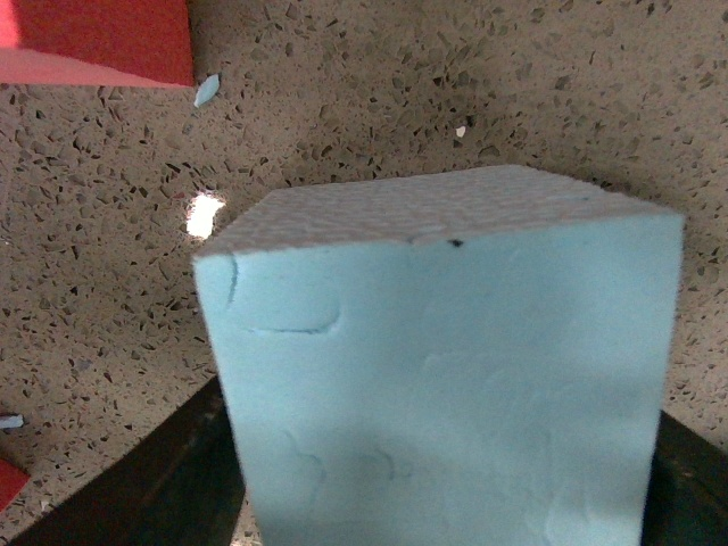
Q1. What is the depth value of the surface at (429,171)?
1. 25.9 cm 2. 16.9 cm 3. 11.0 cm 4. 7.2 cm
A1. 3. 11.0 cm

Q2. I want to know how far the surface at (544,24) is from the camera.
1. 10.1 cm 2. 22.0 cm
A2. 1. 10.1 cm

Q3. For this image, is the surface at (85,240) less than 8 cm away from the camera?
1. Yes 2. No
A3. 2. No

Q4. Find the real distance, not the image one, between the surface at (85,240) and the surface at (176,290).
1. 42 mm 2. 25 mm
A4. 2. 25 mm

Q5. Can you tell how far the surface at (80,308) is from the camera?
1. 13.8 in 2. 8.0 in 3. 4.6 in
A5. 3. 4.6 in

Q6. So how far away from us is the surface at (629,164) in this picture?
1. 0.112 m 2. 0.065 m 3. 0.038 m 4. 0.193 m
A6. 1. 0.112 m

